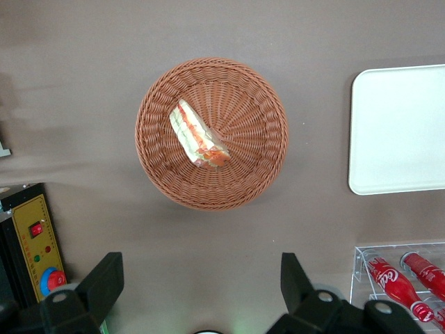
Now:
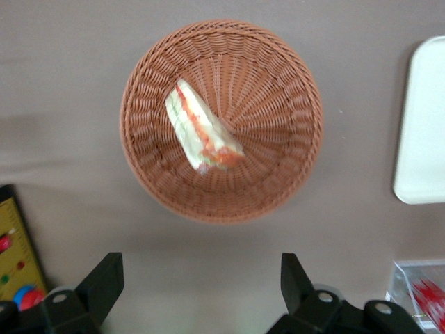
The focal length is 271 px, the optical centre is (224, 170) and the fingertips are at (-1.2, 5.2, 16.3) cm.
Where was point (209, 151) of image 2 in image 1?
[203, 149]
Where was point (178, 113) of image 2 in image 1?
[179, 124]
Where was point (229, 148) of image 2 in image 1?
[217, 148]
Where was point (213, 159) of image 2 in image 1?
[206, 156]
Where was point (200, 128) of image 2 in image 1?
[196, 133]
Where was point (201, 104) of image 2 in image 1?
[197, 117]
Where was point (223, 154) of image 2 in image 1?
[213, 152]
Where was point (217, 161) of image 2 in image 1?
[209, 158]
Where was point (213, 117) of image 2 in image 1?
[206, 127]
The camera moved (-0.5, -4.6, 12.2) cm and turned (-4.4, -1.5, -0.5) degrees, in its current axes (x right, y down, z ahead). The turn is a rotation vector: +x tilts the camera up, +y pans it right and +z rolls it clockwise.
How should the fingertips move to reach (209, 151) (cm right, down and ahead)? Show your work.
Same point in image 1: (203, 149)
Lens distortion: small
Without the rotation = (203, 149) rotated by (4.4, 1.5, 0.5) degrees = (210, 128)
Shift in y = 128 - 151 = -23 px
Pixels from centre = 128 - 170 = -42 px
Depth = (focal length * move down - pixels from centre * move ahead) / shift = (271 * (-4.6) - (-42) * 12.2) / (-23) = (-1246.6 - (-512.4)) / (-23) = -734.2 / (-23) = 31.9 cm
Right of the camera = (x - centre x) * depth / focal length = (209 - 224) * 31.9 / 271 = -1.8 cm
Down from the camera = (y - centre y) * depth / focal length = (151 - 170) * 31.9 / 271 = -2.2 cm
From the fingertips = (right, down, depth) - fingertips = (-1.8, -2.2, 31.9) - (-1.2, 5.2, 16.3) = (-0.6, -7.4, 15.6) cm
Between the fingers? no
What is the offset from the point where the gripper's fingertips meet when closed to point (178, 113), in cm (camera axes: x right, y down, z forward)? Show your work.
Same point in image 1: (179, 124)
Lens distortion: small
Without the rotation = (179, 124) rotated by (4.4, 1.5, 0.5) degrees = (186, 102)
Shift in y = 102 - 113 = -11 px
Pixels from centre = 102 - 170 = -68 px
Depth = (focal length * move down - pixels from centre * move ahead) / shift = (271 * (-4.6) - (-68) * 12.2) / (-11) = (-1246.6 - (-829.6)) / (-11) = -417 / (-11) = 37.9 cm
Right of the camera = (x - centre x) * depth / focal length = (178 - 224) * 37.9 / 271 = -6.4 cm
Down from the camera = (y - centre y) * depth / focal length = (113 - 170) * 37.9 / 271 = -8.0 cm
From the fingertips = (right, down, depth) - fingertips = (-6.4, -8.0, 37.9) - (-1.2, 5.2, 16.3) = (-5.2, -13.2, 21.6) cm
Between the fingers? no
